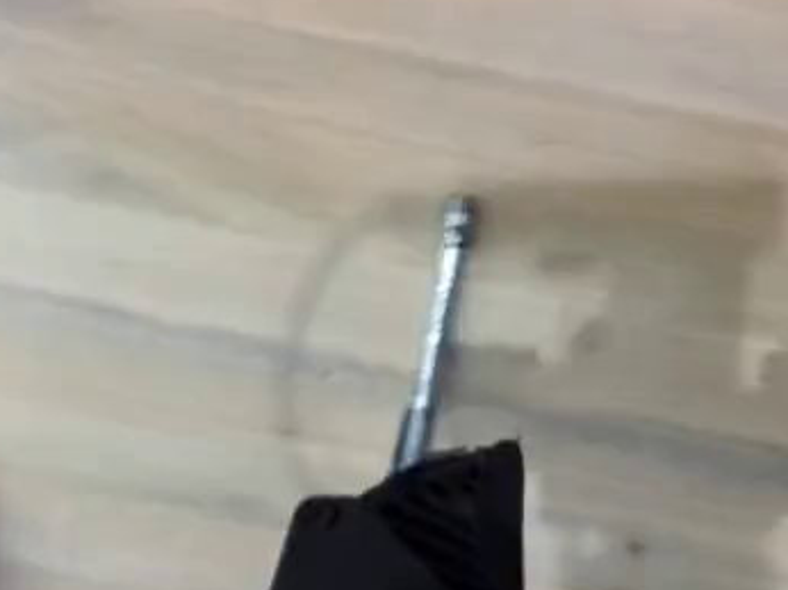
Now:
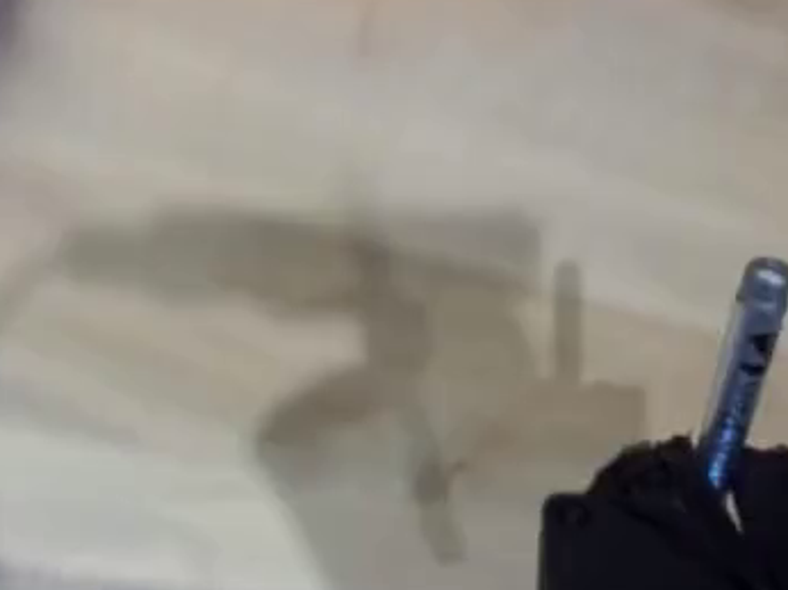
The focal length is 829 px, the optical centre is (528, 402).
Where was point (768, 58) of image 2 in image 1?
out of view
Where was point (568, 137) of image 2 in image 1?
out of view
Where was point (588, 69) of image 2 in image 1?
out of view
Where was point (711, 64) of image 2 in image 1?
out of view
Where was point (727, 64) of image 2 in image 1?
out of view
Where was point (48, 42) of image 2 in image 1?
out of view
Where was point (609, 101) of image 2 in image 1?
out of view
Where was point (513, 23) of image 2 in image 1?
out of view
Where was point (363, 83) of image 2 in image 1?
out of view
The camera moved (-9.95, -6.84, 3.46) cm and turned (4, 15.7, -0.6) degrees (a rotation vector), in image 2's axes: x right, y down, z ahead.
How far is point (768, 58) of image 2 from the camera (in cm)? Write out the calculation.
Same point in image 1: out of view, so can't triangulate
Depth ≈ 33.3 cm
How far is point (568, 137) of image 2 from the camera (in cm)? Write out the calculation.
Same point in image 1: out of view, so can't triangulate
Depth ≈ 31.9 cm
